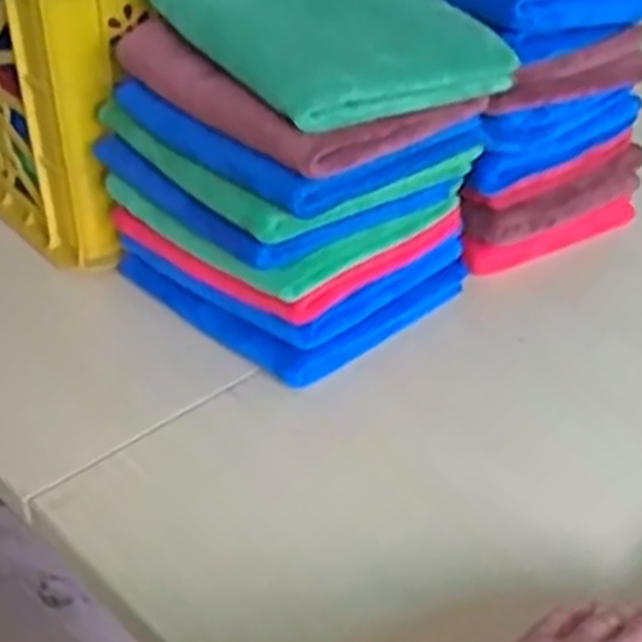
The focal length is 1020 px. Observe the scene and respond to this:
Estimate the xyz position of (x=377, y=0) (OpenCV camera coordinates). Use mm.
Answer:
(35, -198, 626)

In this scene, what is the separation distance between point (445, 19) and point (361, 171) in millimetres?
121

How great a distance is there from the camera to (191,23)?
0.591 metres

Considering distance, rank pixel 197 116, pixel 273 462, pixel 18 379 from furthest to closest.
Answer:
pixel 18 379, pixel 273 462, pixel 197 116

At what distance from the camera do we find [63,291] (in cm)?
78.6

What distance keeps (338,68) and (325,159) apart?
6.0 cm

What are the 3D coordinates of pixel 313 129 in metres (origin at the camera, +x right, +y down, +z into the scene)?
(-0.004, -0.098, 0.520)

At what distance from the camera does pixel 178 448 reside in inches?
24.57

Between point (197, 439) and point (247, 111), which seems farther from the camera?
point (197, 439)

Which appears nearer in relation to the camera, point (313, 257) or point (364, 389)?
point (313, 257)

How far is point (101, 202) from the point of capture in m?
0.731

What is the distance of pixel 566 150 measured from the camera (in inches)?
28.93

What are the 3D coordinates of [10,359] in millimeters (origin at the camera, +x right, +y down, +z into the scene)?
(-242, 30, 813)

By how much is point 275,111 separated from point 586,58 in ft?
0.925

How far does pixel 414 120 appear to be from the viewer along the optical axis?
1.873 ft

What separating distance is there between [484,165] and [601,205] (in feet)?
0.504

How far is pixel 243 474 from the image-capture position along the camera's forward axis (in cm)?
65.0

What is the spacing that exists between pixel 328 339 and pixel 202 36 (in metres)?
0.198

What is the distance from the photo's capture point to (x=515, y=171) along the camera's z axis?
2.343ft

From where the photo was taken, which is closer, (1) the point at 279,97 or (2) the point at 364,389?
(1) the point at 279,97

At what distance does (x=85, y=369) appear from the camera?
82.1 cm

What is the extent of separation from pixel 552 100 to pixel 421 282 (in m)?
0.155

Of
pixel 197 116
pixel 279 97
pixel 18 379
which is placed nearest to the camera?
pixel 279 97
